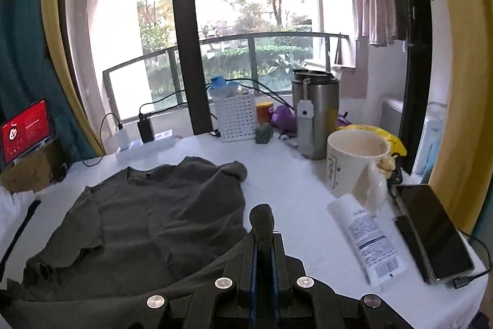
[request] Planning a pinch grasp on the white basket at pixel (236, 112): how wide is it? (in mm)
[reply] 97 mm
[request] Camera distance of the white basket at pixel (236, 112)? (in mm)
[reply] 501 mm
